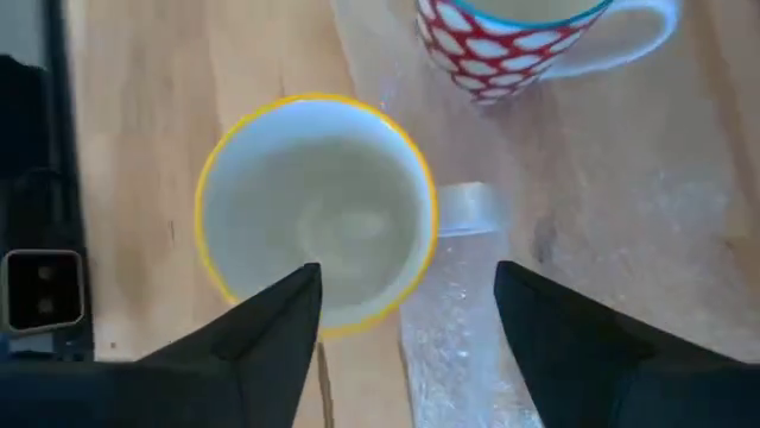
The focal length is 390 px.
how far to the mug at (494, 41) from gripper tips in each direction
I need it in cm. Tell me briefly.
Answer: Go 3.4 cm right, 6.7 cm up and 6.9 cm forward.
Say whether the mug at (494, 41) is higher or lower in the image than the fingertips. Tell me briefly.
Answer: In the image, the mug at (494, 41) appears higher than the fingertips.
